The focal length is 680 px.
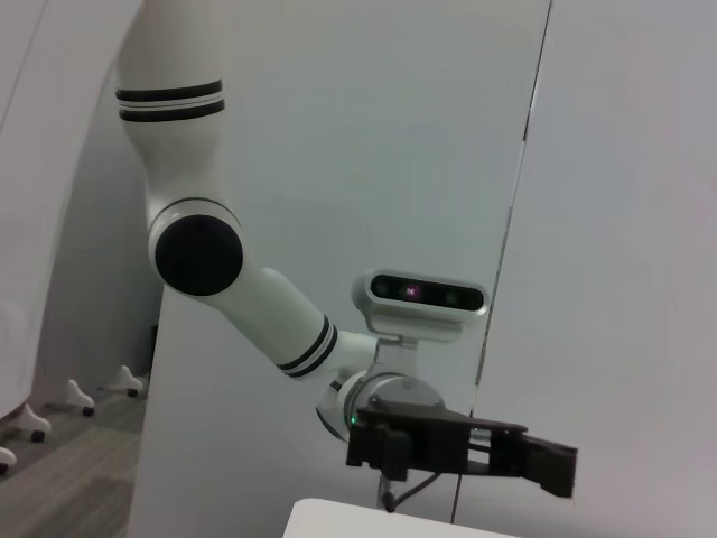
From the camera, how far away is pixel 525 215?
30.83 inches

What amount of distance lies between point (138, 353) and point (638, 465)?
322.5 centimetres

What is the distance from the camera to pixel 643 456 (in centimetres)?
80.1

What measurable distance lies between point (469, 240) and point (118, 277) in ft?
9.680

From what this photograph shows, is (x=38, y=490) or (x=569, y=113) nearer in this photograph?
(x=569, y=113)

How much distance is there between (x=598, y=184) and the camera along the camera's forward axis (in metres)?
0.778

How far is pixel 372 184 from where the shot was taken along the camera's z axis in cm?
78.5

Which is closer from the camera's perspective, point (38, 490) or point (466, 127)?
point (466, 127)

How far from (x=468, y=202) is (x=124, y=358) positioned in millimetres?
3121

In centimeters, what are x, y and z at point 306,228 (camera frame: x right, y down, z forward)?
(-7.0, -5.0, 79.2)

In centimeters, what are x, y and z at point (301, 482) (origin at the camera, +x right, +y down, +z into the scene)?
(-7.8, 25.6, 82.4)

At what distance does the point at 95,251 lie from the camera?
3.246m

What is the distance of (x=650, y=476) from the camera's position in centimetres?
80.2

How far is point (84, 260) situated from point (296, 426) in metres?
2.682

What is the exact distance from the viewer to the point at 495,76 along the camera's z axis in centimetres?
77.0

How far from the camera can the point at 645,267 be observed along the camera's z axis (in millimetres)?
784

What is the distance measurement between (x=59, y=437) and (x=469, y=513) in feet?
8.110

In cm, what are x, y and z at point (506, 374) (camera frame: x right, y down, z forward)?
(16.6, 12.3, 80.0)

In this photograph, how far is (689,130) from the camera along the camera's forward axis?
76.9 cm

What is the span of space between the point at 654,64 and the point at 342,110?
1.156 feet

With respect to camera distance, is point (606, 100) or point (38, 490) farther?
point (38, 490)
